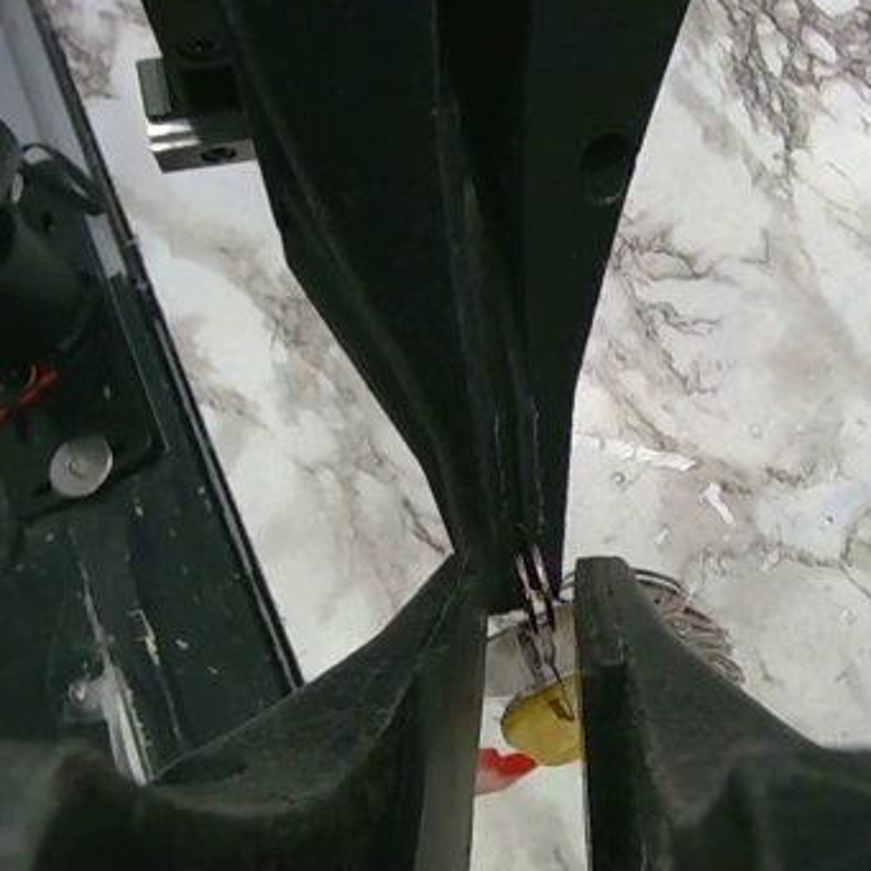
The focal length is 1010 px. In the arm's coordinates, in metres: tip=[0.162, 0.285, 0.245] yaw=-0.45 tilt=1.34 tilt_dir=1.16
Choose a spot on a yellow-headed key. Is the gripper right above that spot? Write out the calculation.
Yellow-headed key: at (542, 716)
Spot straight below the gripper: (549, 600)
Gap right in the image ≈ -0.004 m
Gap up in the image ≈ -0.015 m
Image right, in the arm's axes = (cos(yaw), sin(yaw)) = (cos(-0.45), sin(-0.45)) = (0.900, -0.435)
Image up, in the arm's axes = (-sin(yaw), cos(yaw)) = (0.435, 0.900)
Move = gap right * image right + gap up * image up = -0.004 * (0.900, -0.435) + (-0.015) * (0.435, 0.900) = (-0.010, -0.012) m
Goal = tip + move = (0.162, 0.285) + (-0.010, -0.012) = (0.152, 0.273) m
Distance to move = sqrt((-0.010)^2 + (-0.012)^2) = 0.016 m
Lined up (within 0.02 m)? 0.016 < 0.02, so yes
